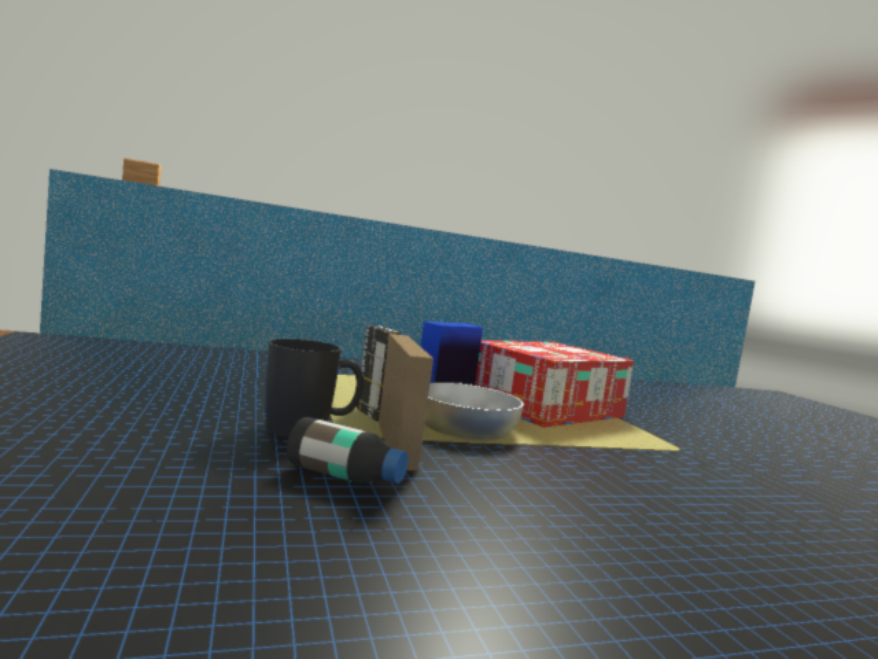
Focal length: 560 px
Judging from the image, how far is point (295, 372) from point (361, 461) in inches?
6.2 inches.
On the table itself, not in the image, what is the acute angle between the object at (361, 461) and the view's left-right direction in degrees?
20 deg.
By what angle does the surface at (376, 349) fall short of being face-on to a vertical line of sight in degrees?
90 deg.
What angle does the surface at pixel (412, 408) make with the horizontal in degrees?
90 deg.
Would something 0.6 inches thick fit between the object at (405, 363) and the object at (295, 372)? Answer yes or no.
Yes.
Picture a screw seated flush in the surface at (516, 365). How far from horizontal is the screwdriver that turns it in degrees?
0 deg.
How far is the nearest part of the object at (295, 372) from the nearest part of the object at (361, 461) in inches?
2.2 inches.
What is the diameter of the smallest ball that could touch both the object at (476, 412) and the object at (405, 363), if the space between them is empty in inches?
1.1 inches.
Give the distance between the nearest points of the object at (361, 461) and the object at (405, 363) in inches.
0.9 inches.
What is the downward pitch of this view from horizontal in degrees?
6 deg.
